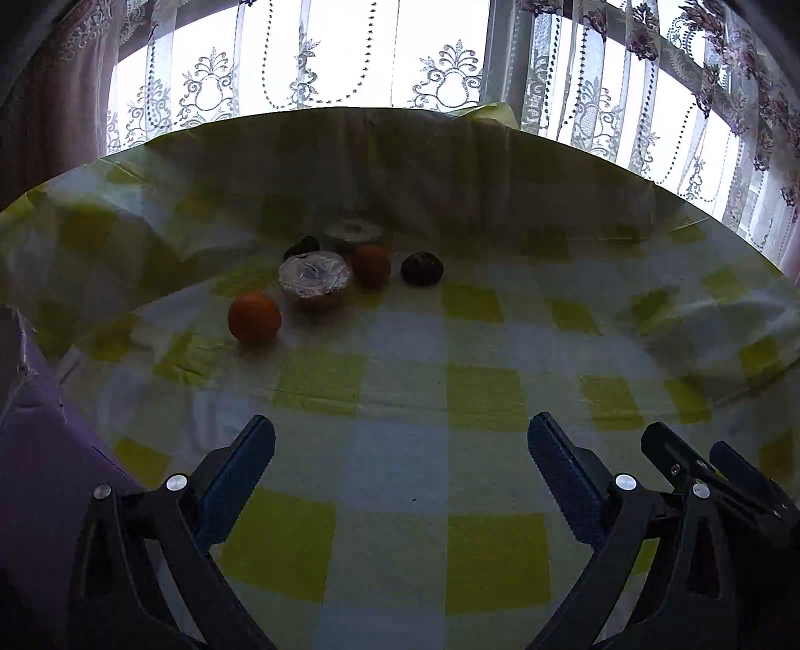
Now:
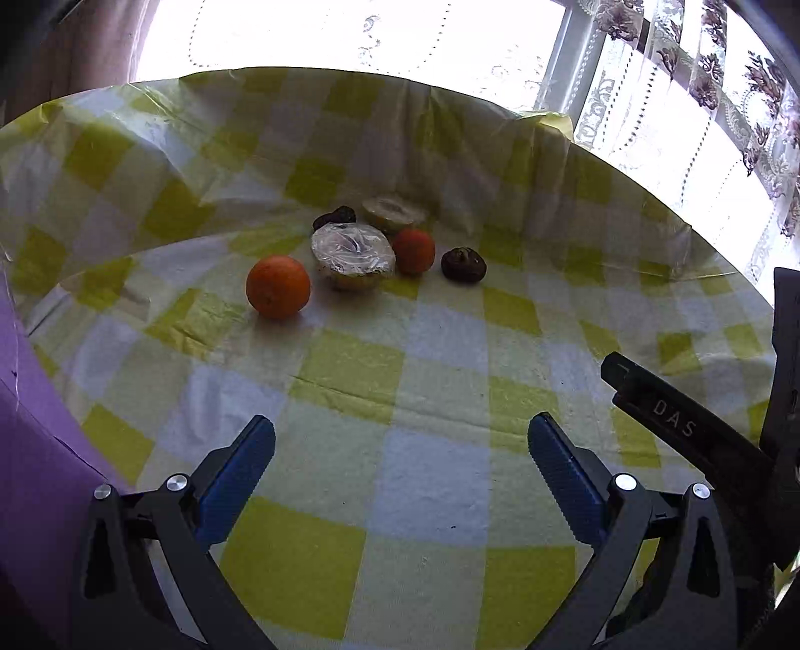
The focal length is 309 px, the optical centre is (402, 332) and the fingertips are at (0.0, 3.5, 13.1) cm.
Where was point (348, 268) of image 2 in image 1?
[309, 292]
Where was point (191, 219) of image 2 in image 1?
[177, 273]
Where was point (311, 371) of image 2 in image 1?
[288, 383]
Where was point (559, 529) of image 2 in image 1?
[524, 498]
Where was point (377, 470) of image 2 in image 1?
[345, 456]
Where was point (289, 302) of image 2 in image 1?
[264, 329]
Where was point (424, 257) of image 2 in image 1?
[381, 269]
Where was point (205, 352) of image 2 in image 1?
[202, 381]
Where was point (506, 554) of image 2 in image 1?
[468, 521]
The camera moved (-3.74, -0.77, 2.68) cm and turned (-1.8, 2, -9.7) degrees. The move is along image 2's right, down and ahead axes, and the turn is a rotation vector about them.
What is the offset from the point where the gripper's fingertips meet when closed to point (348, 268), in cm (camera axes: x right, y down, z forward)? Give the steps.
Match in image 1: (309, 292)
Lens distortion: too large to triangulate
Depth by eye ≈ 20.4 cm
Right of the camera = (x − centre x) × depth ÷ focal length = (348 − 402) × 20.4 ÷ 309 = -3.6 cm
Down from the camera = (y − centre y) × depth ÷ focal length = (268 − 332) × 20.4 ÷ 309 = -4.2 cm
Offset = (right, down, depth) − fingertips = (-3.6, -4.2, 20.4) − (0.0, 3.5, 13.1) = (-3.6, -7.7, 7.3) cm
Would the fingertips close on that exact spot? no
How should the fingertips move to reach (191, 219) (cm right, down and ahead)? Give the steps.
Match in image 1: (177, 273)
Lens distortion: too large to triangulate
Depth by eye ≈ 22.5 cm
Right of the camera ≈ -19.7 cm
Down from the camera ≈ -10.5 cm
Offset = (right, down, depth) − fingertips = (-19.7, -10.5, 22.5) − (0.0, 3.5, 13.1) = (-19.7, -14.0, 9.4) cm
Would the fingertips close on that exact spot? no
